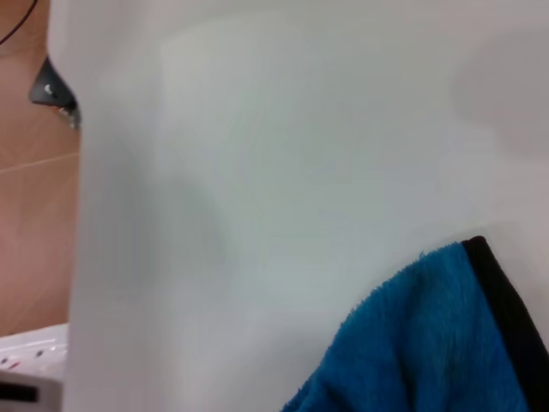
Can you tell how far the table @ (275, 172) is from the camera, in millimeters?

Estimated at 224 mm.

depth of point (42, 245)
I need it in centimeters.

About 82.1 cm from the camera.

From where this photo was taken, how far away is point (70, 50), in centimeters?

I'd say 27.9 cm.

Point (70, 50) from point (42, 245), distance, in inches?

About 24.3 in apart.

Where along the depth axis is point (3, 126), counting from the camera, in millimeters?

It's roughly 924 mm from the lens.

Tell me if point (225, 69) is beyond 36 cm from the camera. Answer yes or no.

No.

